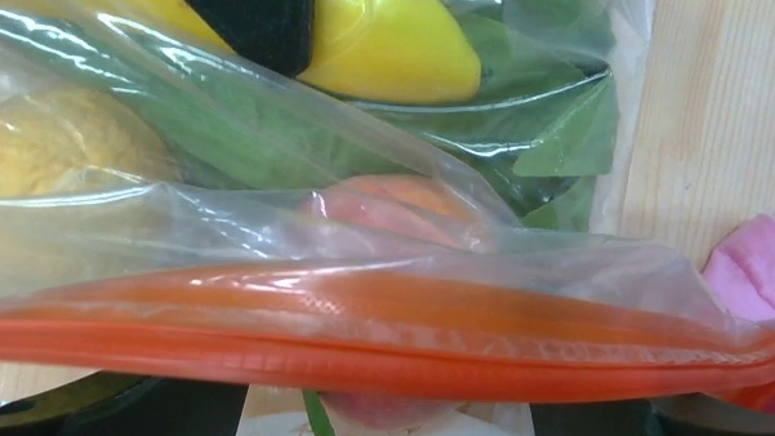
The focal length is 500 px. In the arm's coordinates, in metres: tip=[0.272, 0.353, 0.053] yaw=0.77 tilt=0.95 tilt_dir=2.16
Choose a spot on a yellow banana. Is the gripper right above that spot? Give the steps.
Yellow banana: pixel (388, 44)
Spot straight below the gripper: (368, 312)
Offset right in the picture ≈ -0.008 m, after correcting for the viewing angle (in raw pixels, the point is right of the landing spot)
Offset up in the picture ≈ 0.064 m
Picture right, in the arm's axes = (cos(yaw), sin(yaw)) = (cos(0.77), sin(0.77)) = (0.718, 0.696)
Picture up, in the arm's axes = (-sin(yaw), cos(yaw)) = (-0.696, 0.718)
Move = offset right × picture right + offset up × picture up = -0.008 × (0.718, 0.696) + 0.064 × (-0.696, 0.718) = (-0.050, 0.040) m
Target = tip + move = (0.272, 0.353) + (-0.050, 0.040) = (0.222, 0.393) m
Length of the move = √((-0.050)² + 0.040²) = 0.064 m
Lined up (within 0.02 m)? 0.064 ≥ 0.02, so no
